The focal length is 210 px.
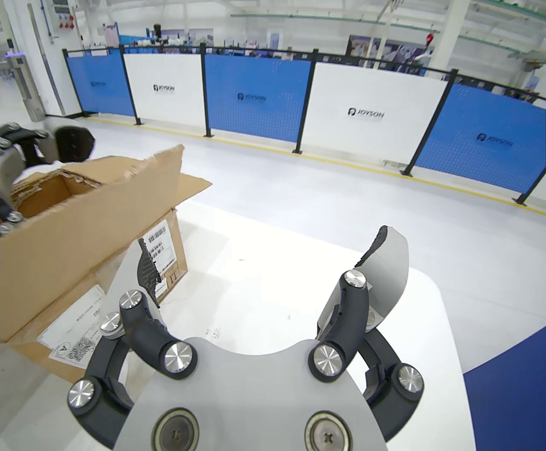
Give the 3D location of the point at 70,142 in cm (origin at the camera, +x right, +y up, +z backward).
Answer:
(-21.4, 9.3, -23.2)

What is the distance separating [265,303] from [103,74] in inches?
175.02

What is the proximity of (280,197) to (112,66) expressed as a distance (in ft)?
11.260

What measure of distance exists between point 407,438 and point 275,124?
119.87 inches

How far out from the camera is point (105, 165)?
43.8cm

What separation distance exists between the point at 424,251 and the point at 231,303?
171.8cm

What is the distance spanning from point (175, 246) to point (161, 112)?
12.035 ft

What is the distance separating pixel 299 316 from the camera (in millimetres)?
372

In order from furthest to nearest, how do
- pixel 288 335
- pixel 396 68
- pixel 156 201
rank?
pixel 396 68, pixel 288 335, pixel 156 201

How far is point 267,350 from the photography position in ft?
1.073

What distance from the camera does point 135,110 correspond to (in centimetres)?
336.6

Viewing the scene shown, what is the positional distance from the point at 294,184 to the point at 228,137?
5.245 feet

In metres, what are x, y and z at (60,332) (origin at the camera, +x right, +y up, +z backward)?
(-0.204, -0.115, -0.209)

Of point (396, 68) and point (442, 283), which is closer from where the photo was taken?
point (442, 283)

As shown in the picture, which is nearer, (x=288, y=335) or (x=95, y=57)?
(x=288, y=335)

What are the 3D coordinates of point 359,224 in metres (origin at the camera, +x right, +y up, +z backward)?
(0.848, -0.026, -1.671)

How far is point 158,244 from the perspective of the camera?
319 millimetres

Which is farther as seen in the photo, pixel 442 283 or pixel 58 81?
pixel 58 81

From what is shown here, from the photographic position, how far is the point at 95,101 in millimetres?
3491

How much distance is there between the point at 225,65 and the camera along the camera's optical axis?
2.582 metres

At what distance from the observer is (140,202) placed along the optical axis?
243 millimetres

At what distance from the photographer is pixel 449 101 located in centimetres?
204.4

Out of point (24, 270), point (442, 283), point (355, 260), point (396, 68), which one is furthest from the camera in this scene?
point (396, 68)
